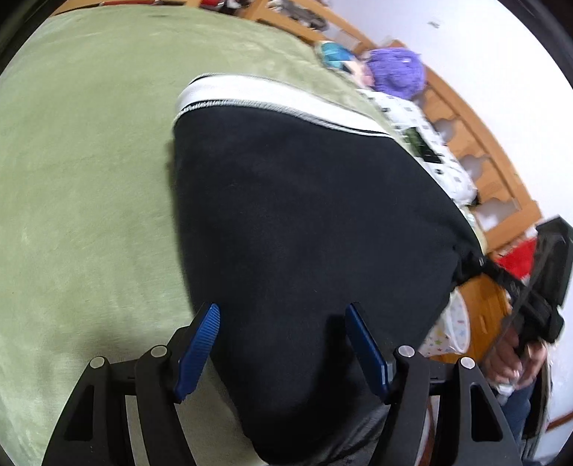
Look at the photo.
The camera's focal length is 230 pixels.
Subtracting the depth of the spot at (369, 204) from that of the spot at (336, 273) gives -4.0 centimetres.
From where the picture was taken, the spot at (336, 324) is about 11.4 centimetres away.
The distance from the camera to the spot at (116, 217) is 13.7 centimetres.
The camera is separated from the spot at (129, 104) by 19.3 centimetres.
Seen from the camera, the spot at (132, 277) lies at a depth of 12.6 centimetres.
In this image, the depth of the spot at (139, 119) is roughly 19.0 centimetres.
